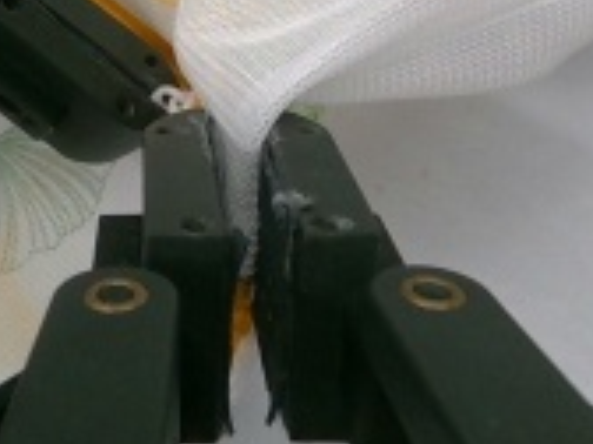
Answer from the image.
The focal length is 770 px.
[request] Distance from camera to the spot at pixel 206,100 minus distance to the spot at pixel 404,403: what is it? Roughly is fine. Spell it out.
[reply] Four centimetres.
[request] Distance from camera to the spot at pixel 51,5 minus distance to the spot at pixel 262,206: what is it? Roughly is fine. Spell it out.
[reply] Three centimetres.
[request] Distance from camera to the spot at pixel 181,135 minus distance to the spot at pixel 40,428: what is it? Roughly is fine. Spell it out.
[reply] Four centimetres.
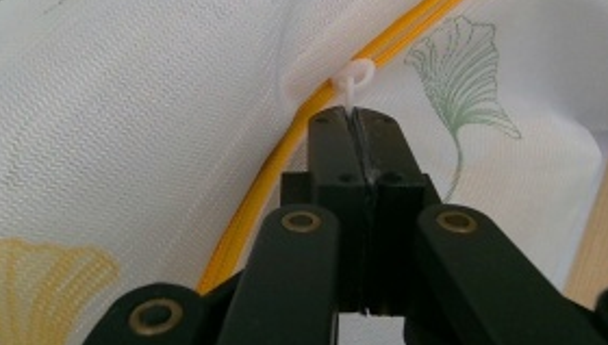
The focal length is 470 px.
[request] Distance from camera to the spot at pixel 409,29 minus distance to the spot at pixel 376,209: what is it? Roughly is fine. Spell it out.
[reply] Six centimetres.
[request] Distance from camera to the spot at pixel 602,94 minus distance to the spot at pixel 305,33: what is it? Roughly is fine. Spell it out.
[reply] Six centimetres.
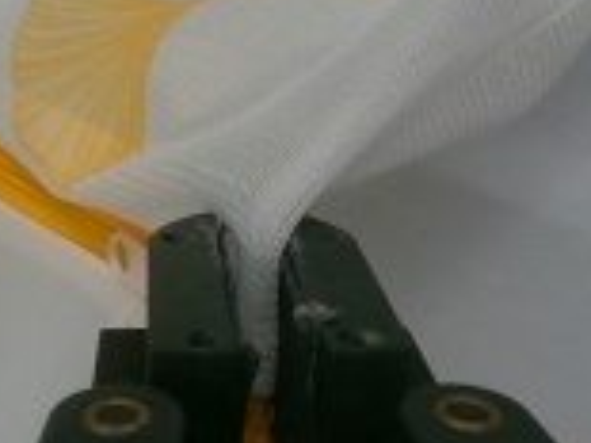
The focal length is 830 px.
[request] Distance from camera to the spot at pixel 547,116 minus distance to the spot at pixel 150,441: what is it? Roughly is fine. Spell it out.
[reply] Nine centimetres.
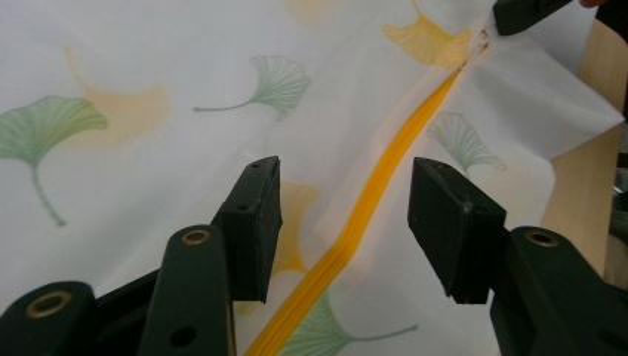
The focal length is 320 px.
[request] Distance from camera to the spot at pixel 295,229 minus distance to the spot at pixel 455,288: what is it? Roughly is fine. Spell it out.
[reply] Seven centimetres.
